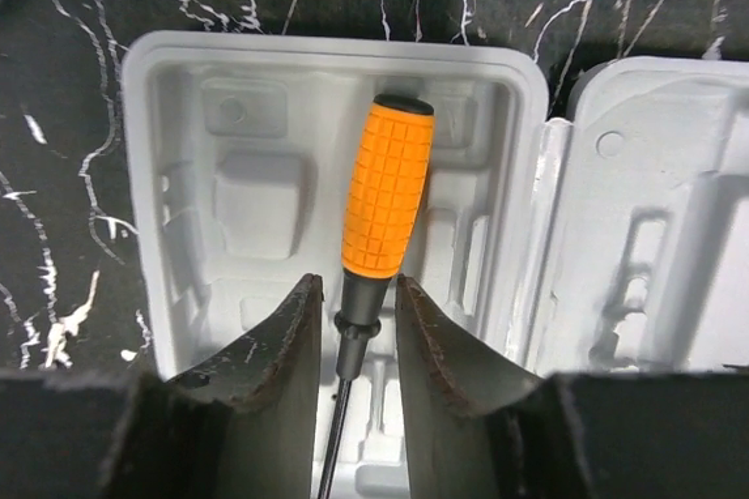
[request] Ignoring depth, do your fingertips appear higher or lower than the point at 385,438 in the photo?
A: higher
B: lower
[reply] A
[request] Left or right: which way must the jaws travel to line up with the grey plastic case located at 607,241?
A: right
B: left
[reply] A
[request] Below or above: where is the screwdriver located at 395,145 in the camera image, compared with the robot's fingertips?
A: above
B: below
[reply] A
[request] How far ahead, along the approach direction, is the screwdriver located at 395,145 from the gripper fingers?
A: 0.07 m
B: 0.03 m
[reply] B
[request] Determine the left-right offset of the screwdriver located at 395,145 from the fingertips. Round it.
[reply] Right by 0.01 m
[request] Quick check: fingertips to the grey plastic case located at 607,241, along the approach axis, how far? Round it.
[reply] 0.03 m
